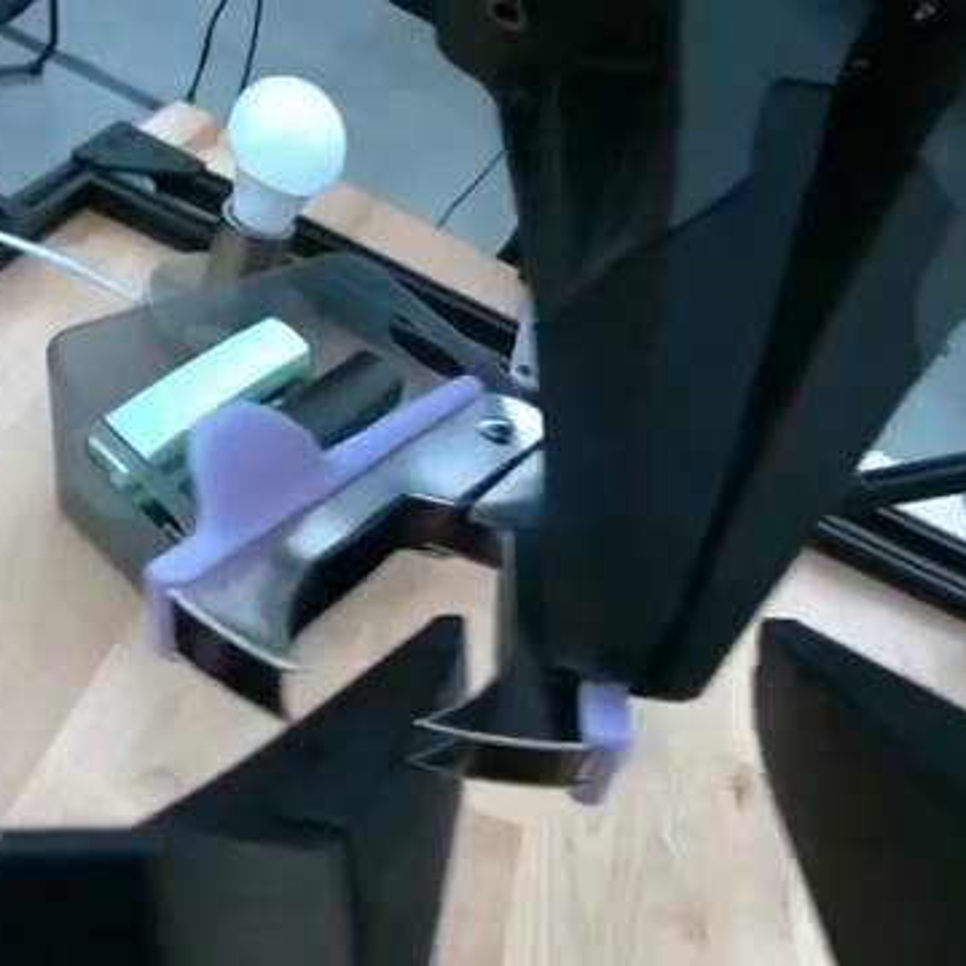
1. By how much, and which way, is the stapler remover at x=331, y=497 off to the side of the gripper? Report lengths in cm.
Left by 3.0 centimetres
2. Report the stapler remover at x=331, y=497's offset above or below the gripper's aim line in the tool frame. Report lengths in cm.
Up by 2.5 centimetres
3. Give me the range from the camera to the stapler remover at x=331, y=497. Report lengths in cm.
8.8 centimetres
